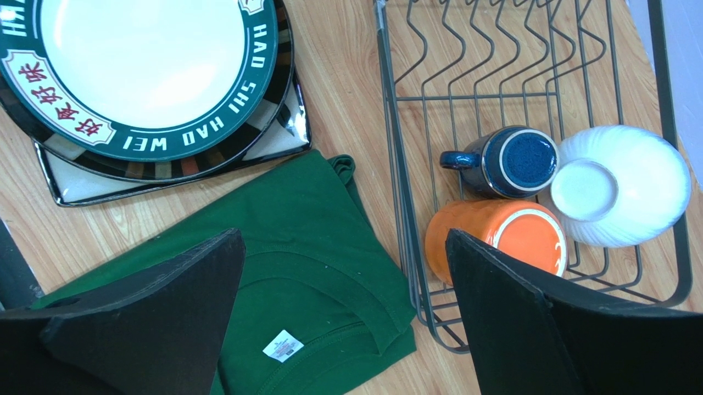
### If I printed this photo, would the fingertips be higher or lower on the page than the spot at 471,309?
higher

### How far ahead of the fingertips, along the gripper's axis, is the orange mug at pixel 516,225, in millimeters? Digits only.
71

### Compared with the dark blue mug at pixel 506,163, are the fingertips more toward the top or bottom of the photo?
bottom

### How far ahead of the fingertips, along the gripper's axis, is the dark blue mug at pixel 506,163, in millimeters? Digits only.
117

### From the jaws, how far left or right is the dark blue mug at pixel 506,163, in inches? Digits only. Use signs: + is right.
5.0

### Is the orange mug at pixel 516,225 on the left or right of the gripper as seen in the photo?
right

